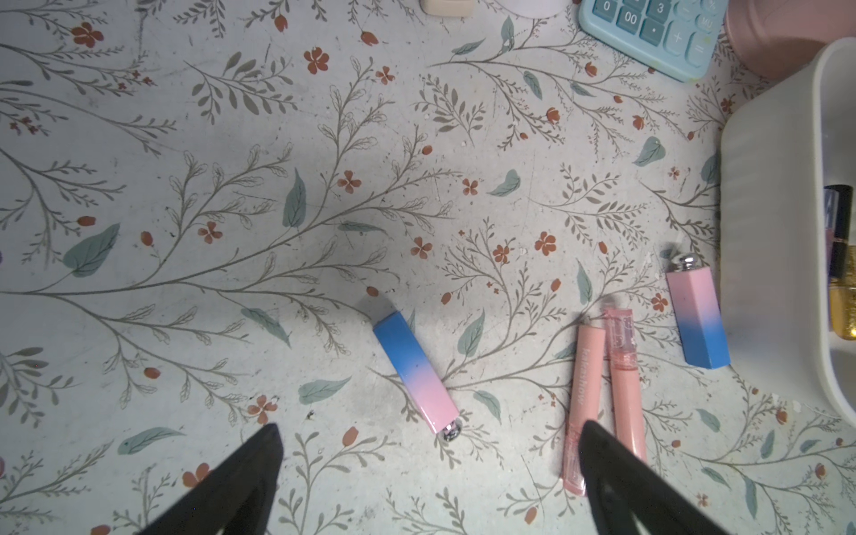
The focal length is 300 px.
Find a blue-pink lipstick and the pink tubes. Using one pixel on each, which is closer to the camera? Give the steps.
Blue-pink lipstick: at (415, 373), depth: about 17.4 cm
Pink tubes: at (587, 384), depth: about 20.1 cm
Comparison: 17.4 < 20.1
Closer to the camera: blue-pink lipstick
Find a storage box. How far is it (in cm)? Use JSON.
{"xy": [779, 232], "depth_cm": 20.1}
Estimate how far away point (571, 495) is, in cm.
20.8
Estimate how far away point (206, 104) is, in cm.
18.3
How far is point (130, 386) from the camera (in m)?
0.165
